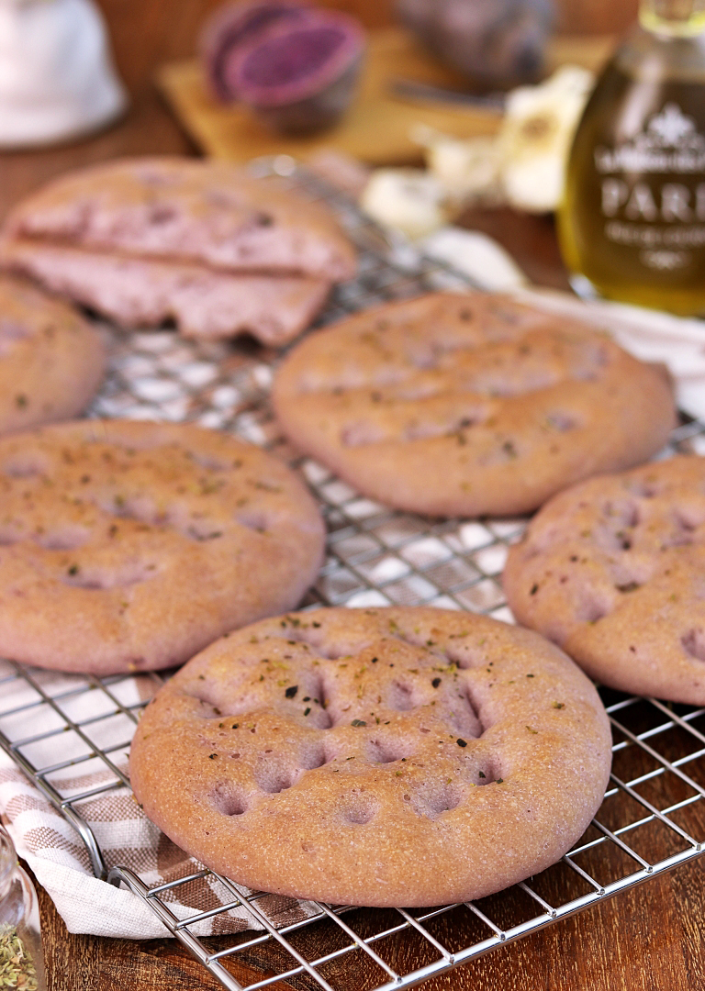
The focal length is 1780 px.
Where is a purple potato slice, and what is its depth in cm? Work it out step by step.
Location: (301, 72)
Edge pixels: (251, 108), (362, 29)
Apparent span = sqrt((362 - 251)^2 + (108 - 29)^2) = 136 px
True span: about 5.6 cm
Distance from the camera = focal length * true span / apparent span = 1780 * 5.6 / 136 = 73.3 cm
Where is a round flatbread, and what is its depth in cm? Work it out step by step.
Location: (375, 755)
Edge pixels: (130, 759), (609, 755)
Apparent span = sqrt((609 - 130)^2 + (759 - 755)^2) = 479 px
True span: about 12.2 cm
Distance from the camera = focal length * true span / apparent span = 1780 * 12.2 / 479 = 45.3 cm
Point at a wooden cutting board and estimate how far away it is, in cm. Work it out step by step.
Location: (368, 111)
Edge pixels: (185, 127), (602, 63)
Apparent span = sqrt((602 - 185)^2 + (127 - 63)^2) = 422 px
True span: about 18.2 cm
Distance from the camera = focal length * true span / apparent span = 1780 * 18.2 / 422 = 76.8 cm
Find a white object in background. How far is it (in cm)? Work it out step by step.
Location: (542, 137)
Edge pixels: (519, 209), (565, 65)
Apparent span = sqrt((565 - 519)^2 + (209 - 65)^2) = 151 px
True span: about 5.8 cm
Distance from the camera = focal length * true span / apparent span = 1780 * 5.8 / 151 = 68.4 cm
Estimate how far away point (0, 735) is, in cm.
47.7
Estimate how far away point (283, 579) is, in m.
0.508
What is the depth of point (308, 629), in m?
0.489
